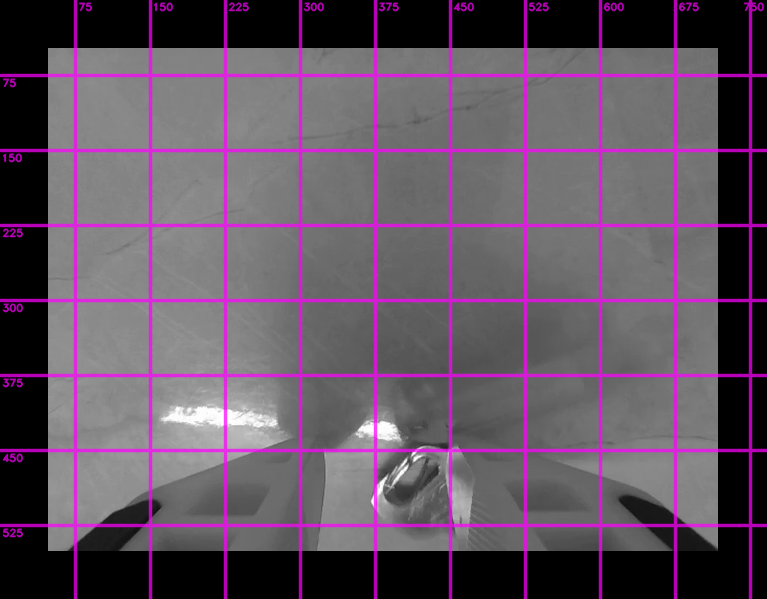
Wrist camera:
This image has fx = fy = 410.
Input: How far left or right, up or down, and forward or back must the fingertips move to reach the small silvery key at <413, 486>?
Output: right by 1 centimetre, down by 1 centimetre, forward by 0 centimetres
